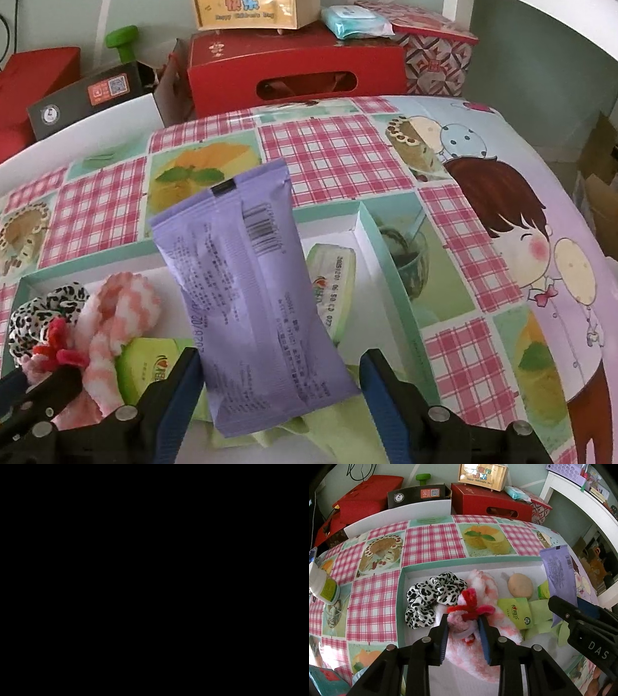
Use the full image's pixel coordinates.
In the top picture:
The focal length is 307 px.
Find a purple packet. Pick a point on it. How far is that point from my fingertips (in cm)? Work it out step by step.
Where the fingertips would meet: pixel (279, 356), depth ≈ 12.9 cm
Purple packet: pixel (253, 300), depth ≈ 10.9 cm
Ahead = object depth - fingertip depth = 10.9 - 12.9 = -2.0 cm
Right of the fingertips ≈ -1.0 cm
Down from the fingertips ≈ -2.6 cm
Total distance = sqrt(ahead^2 + right^2 + down^2) = sqrt((-2.0)^2 + (-1.0)^2 + (-2.6)^2) = 3.4 cm
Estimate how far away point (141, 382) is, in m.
0.15
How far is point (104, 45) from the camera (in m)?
0.44
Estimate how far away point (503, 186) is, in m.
0.23
